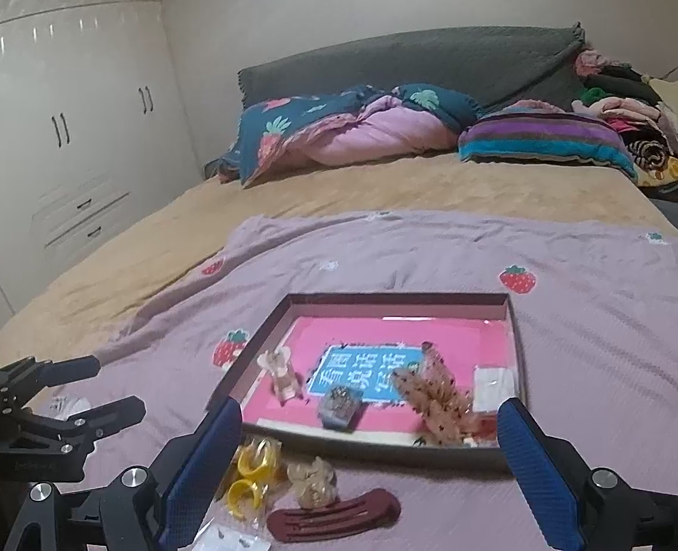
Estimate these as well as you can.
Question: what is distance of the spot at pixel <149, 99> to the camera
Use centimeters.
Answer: roughly 236.3 centimeters

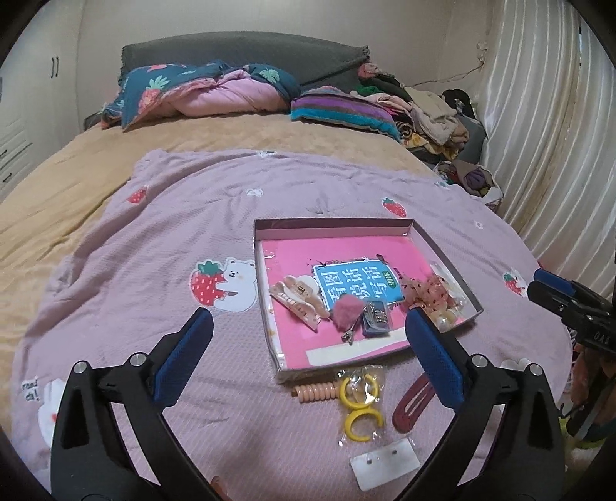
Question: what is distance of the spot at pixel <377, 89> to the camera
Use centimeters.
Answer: roughly 146.3 centimeters

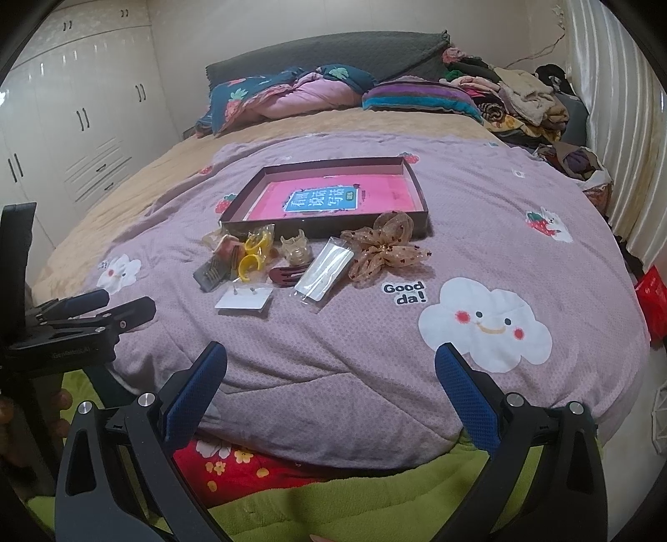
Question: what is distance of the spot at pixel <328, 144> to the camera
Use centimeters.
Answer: roughly 67.5 centimeters

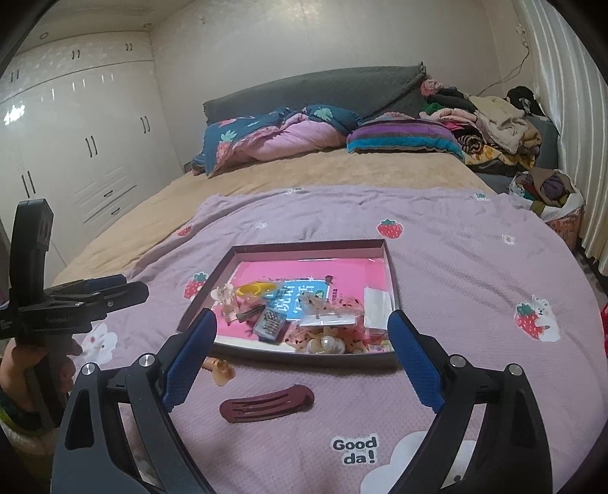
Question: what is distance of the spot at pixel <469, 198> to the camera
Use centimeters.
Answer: roughly 52.4 centimeters

